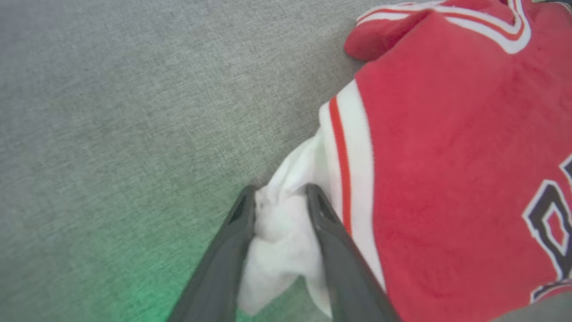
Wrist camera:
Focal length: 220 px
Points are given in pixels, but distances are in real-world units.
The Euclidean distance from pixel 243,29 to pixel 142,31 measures 5.3 cm.
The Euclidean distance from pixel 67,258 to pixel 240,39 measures 13.2 cm.
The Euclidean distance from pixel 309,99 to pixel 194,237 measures 9.2 cm.
